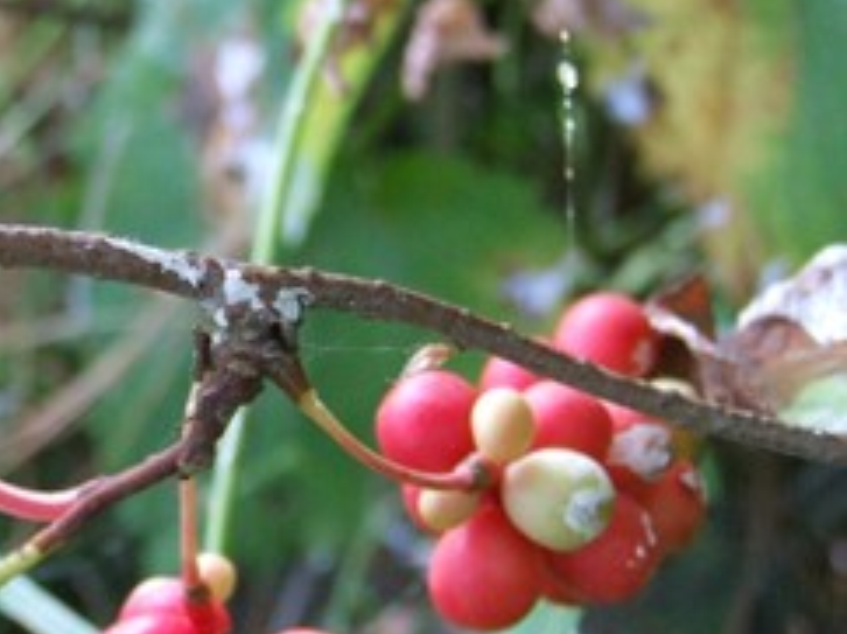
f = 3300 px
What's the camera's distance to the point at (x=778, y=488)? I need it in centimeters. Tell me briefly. Somewhere near 31.9 cm.
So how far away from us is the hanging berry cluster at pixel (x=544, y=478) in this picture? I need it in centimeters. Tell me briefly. About 20.4 cm.
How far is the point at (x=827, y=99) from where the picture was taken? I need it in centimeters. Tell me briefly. Roughly 29.3 cm from the viewpoint.
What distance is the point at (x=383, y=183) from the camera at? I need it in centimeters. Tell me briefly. 34.7 cm or so.
